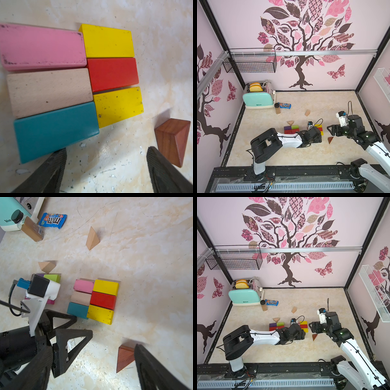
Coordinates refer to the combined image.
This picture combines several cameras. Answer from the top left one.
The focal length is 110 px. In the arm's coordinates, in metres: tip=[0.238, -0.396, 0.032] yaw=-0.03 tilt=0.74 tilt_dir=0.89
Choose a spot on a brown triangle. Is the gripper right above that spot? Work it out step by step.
Brown triangle: pixel (172, 142)
Going straight down, the gripper lands at: (95, 145)
Offset right in the image: about 0.099 m
Offset up in the image: about -0.006 m, ignoring height (the point only appears above the landing spot because of the viewpoint)
Image right, in the arm's axes = (cos(yaw), sin(yaw)) = (cos(-0.03), sin(-0.03)) = (1.000, -0.030)
Image up, in the arm's axes = (-sin(yaw), cos(yaw)) = (0.030, 1.000)
Move = offset right * image right + offset up * image up = 0.099 * (1.000, -0.030) + (-0.006) * (0.030, 1.000) = (0.099, -0.009) m
New position = tip + move = (0.238, -0.396) + (0.099, -0.009) = (0.337, -0.405) m
Length of the move = sqrt(0.099^2 + (-0.009)^2) = 0.099 m
Lined up (within 0.02 m)? 0.099 >= 0.02, so no
